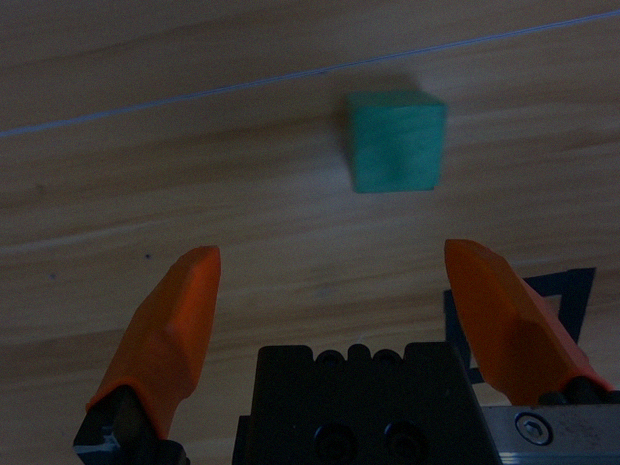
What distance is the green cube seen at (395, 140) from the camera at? about 6.7 in
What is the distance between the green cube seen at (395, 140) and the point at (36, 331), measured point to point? about 11.1 in
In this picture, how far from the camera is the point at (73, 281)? about 10.0 in
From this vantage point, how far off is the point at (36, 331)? about 10.8 in
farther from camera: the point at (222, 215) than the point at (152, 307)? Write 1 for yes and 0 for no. 1
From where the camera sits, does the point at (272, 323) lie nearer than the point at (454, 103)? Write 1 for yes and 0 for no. 0
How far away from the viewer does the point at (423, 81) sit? about 7.7 in
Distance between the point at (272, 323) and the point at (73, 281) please about 5.4 in
